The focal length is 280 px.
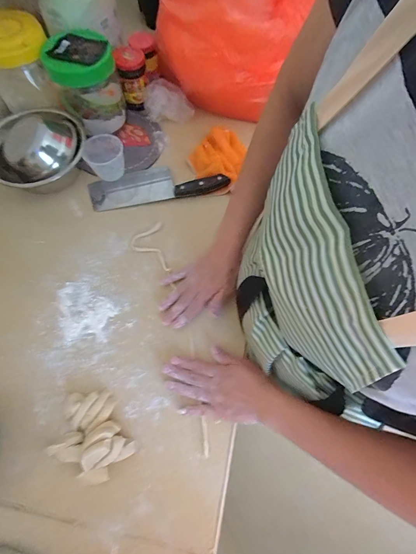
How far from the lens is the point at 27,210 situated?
0.565 m

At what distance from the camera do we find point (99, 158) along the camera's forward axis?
578 millimetres

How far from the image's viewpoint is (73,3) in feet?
1.682

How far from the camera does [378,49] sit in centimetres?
16.1

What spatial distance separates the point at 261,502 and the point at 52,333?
1176 millimetres

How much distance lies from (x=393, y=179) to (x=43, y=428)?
50.4 centimetres

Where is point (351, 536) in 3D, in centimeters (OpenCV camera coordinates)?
(58.9, 106.6, 116.2)

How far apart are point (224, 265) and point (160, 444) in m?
0.276

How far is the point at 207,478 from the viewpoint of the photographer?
1.286 feet

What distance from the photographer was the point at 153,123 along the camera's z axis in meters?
0.634

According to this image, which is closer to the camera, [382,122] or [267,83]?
[382,122]

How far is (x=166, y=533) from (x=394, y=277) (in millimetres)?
420

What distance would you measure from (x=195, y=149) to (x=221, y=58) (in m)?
0.163

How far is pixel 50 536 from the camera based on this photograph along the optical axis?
362 millimetres

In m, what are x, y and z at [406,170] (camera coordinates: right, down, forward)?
(0.111, -0.060, 0.159)

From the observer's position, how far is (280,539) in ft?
3.576

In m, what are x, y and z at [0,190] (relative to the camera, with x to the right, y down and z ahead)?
(-0.402, -0.169, 0.551)

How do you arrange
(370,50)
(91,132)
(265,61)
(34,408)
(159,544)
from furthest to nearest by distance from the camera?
1. (91,132)
2. (265,61)
3. (34,408)
4. (159,544)
5. (370,50)

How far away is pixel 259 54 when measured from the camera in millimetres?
495

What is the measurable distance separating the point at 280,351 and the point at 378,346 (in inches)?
6.69

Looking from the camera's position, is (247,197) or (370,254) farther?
(247,197)

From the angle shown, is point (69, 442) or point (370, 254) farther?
point (69, 442)

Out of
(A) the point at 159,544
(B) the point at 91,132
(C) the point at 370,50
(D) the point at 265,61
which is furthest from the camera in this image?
(B) the point at 91,132
